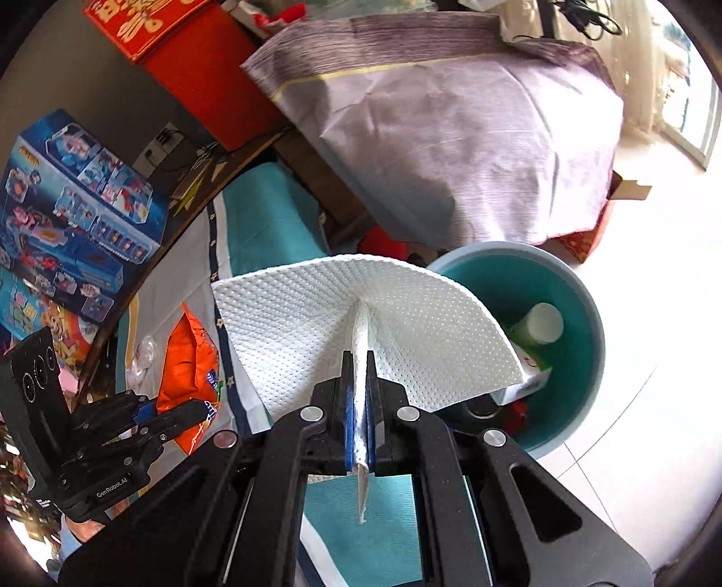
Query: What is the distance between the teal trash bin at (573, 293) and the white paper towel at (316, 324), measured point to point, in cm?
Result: 26 cm
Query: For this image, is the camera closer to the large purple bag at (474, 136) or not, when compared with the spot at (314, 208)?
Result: Yep
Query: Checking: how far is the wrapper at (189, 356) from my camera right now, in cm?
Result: 14 cm
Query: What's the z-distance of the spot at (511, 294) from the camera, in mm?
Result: 321 mm
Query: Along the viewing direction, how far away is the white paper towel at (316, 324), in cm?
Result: 13 cm
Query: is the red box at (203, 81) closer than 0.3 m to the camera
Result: Nope
